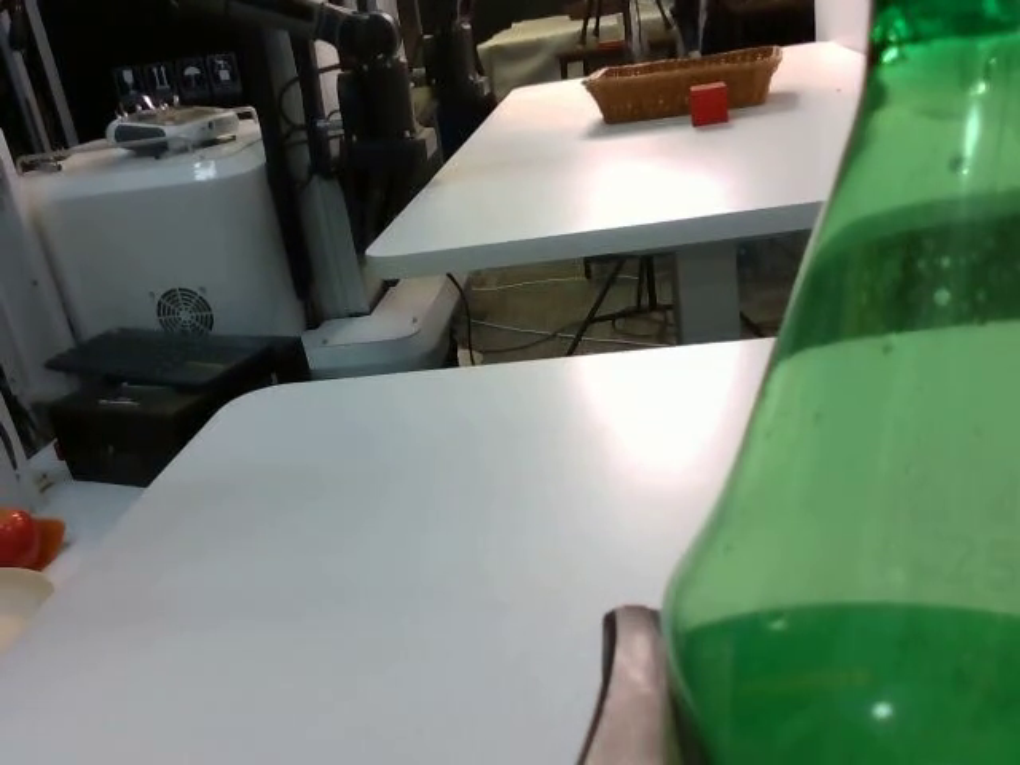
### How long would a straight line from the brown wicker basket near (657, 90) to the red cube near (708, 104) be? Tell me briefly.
Approximately 0.126m.

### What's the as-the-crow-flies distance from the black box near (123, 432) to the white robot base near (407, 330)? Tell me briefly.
The distance is about 0.445m.

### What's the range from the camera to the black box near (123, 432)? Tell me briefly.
The black box near (123, 432) sits about 1.206m away.

